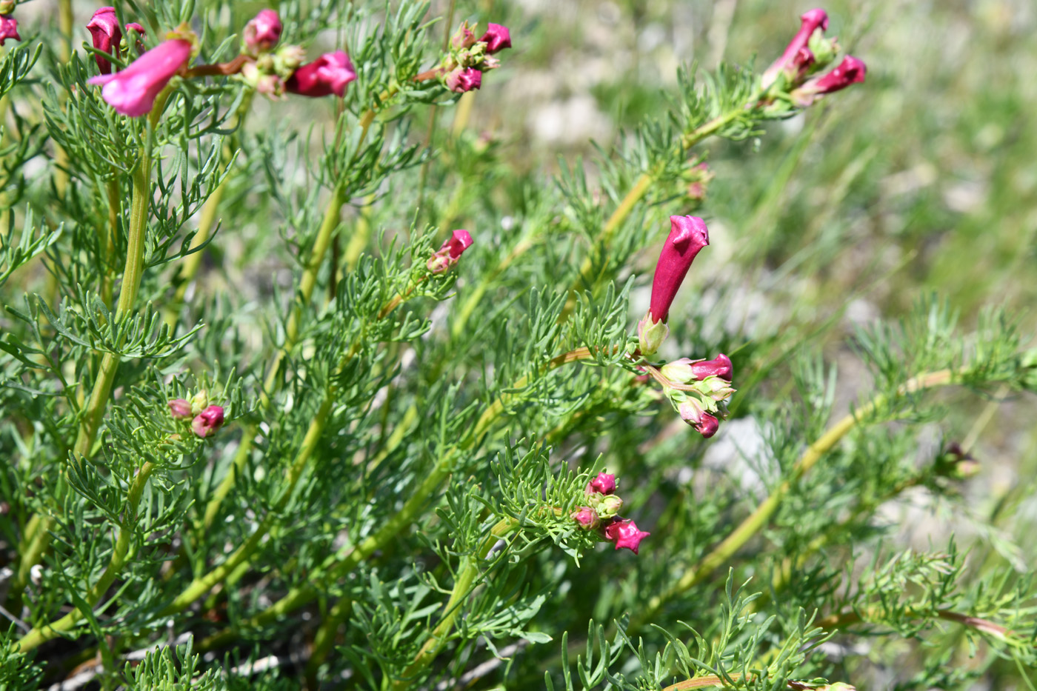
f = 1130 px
Q1. Pixel <811, 449> farther than the flower bud @ <675, 263> by? Give it in centimeters.
A1. 10.1

Q2. From the camera, how far is the reddish stem @ <217, 67>? Give it in centimeters.
A2. 19.7

Q3. From this vantage point, how far off is pixel <700, 575>? Give it in centimeters.
A3. 32.0

Q4. Report the depth value at pixel <810, 81>. Give it in centimeters.
A4. 26.6

